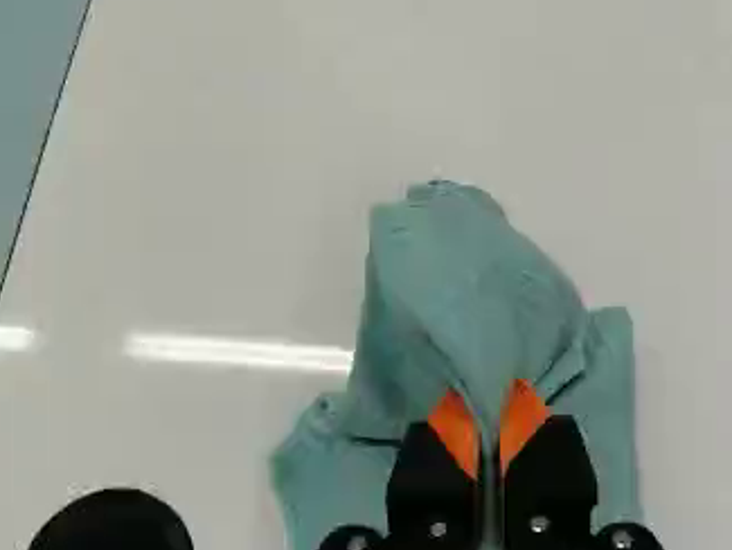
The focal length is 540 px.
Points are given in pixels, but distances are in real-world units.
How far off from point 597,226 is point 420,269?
0.151 meters

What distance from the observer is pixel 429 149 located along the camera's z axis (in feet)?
1.082

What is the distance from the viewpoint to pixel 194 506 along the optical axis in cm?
28.4

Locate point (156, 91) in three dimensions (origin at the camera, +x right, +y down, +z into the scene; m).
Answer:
(-0.127, -0.115, 0.384)

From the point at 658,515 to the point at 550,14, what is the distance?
313 millimetres

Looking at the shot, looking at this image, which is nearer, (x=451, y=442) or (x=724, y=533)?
(x=451, y=442)

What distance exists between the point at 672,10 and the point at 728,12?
37 mm

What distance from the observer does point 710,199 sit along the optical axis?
28.1 cm

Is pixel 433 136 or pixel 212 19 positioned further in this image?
pixel 212 19

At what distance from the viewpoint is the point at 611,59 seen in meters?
0.327

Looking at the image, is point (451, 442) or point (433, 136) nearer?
point (451, 442)

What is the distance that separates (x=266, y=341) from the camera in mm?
308

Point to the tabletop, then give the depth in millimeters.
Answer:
[577,21], 342 millimeters

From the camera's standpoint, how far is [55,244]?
35.7 centimetres

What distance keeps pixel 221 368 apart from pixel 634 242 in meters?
0.237

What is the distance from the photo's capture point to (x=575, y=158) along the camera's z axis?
1.010ft

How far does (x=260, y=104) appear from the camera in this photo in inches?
14.36

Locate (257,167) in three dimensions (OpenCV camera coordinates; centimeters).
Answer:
(-6.1, -6.3, 34.8)
